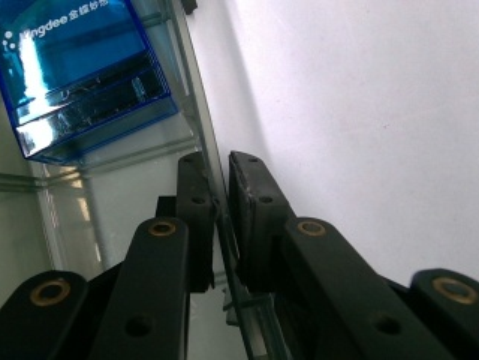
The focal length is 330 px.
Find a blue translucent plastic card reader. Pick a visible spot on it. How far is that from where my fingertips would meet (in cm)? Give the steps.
Where the fingertips would meet: at (225, 198), depth: about 11.2 cm
Blue translucent plastic card reader: at (84, 89), depth: about 9.9 cm
Forward = object depth - fingertip depth = 9.9 - 11.2 = -1.3 cm
Right of the fingertips: about -4.4 cm
Down from the fingertips: about -3.4 cm
Distance = sqrt(forward^2 + right^2 + down^2) = sqrt((-1.3)^2 + (-4.4)^2 + (-3.4)^2) = 5.7 cm
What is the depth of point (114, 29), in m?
0.099
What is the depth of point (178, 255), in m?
0.063
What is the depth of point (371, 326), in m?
0.047
